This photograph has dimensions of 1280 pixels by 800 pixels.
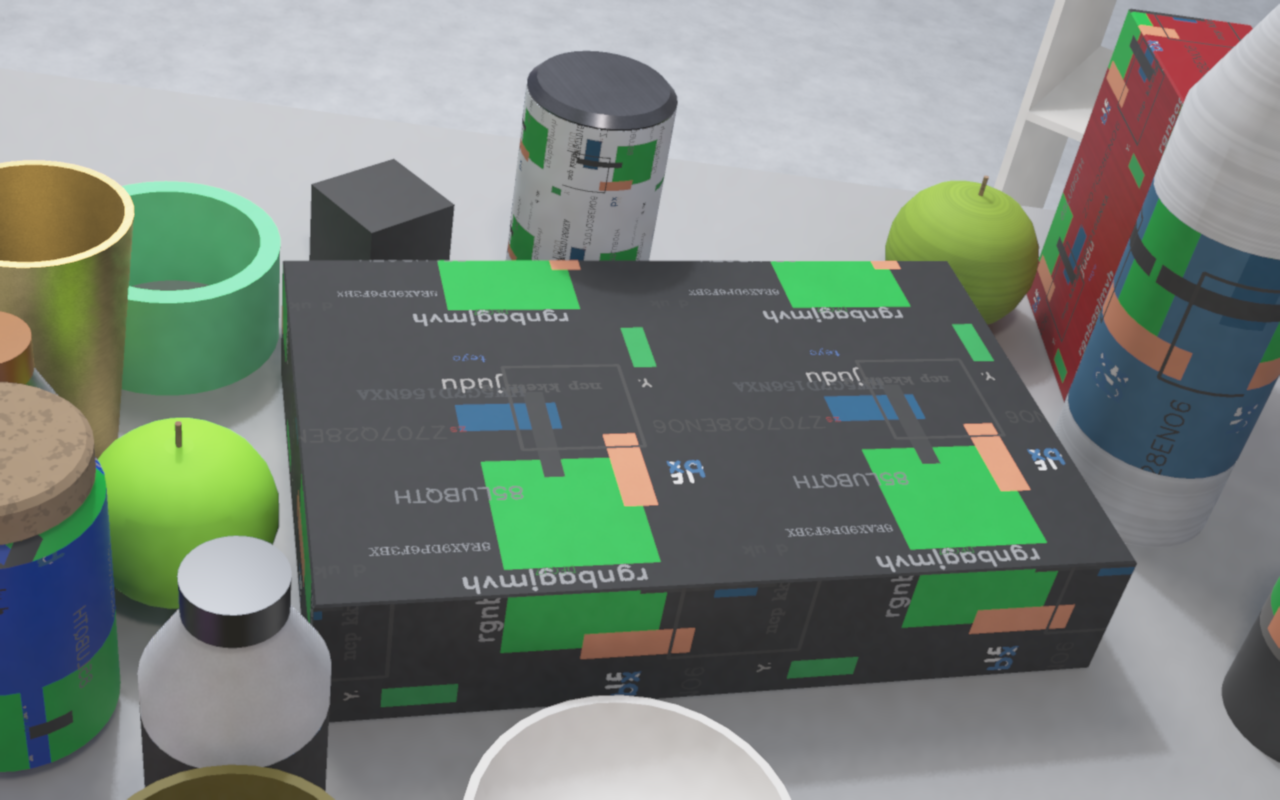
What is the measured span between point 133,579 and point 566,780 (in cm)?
16.4

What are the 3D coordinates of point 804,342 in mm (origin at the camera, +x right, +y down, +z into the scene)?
(69, -24, 680)

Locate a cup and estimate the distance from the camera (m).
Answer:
[73,288], 0.573 m

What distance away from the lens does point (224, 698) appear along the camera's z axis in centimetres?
44.1

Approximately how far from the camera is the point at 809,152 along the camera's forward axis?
2.214 meters

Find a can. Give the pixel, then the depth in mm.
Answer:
(590, 159), 686 mm

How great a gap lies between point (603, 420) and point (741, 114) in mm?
1708

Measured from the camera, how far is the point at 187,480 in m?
0.557

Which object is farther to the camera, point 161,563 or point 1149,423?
point 1149,423

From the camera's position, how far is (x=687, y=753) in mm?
553

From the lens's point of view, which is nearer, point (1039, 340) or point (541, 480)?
point (541, 480)

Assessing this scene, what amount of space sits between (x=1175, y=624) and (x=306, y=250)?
43.0cm

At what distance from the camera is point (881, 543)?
1.931 ft

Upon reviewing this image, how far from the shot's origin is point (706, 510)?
58.8 centimetres

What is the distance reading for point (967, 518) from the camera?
0.607 meters

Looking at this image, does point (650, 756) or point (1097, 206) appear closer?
point (650, 756)

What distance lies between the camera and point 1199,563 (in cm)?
69.8

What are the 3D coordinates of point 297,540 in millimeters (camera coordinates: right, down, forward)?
(-128, 53, 608)

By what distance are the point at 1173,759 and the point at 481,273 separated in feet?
1.099
